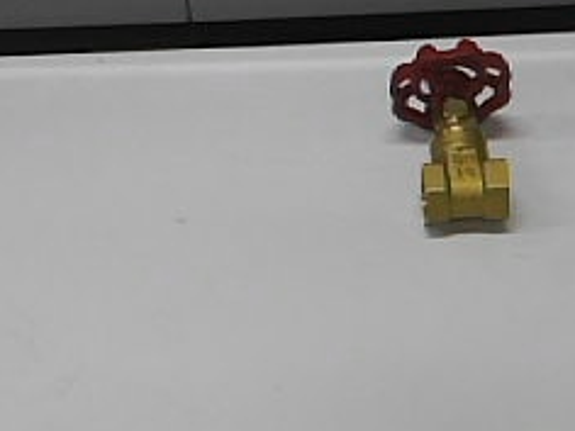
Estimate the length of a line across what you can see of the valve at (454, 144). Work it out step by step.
Actual span ≈ 7.0 cm
Opposite edges: (448, 50), (460, 220)
Apparent span = √((460 − 448)² + (220 − 50)²) = 170 px
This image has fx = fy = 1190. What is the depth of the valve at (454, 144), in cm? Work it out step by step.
Depth = focal length × actual span ÷ apparent span = 1190 × 7.0 ÷ 170 = 49.0 cm
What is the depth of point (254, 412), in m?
0.418
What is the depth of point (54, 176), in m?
0.499
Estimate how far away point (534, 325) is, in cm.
44.5
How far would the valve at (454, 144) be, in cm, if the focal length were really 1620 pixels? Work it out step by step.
Depth = focal length × actual span ÷ apparent span = 1620 × 7.0 ÷ 170 = 66.7 cm
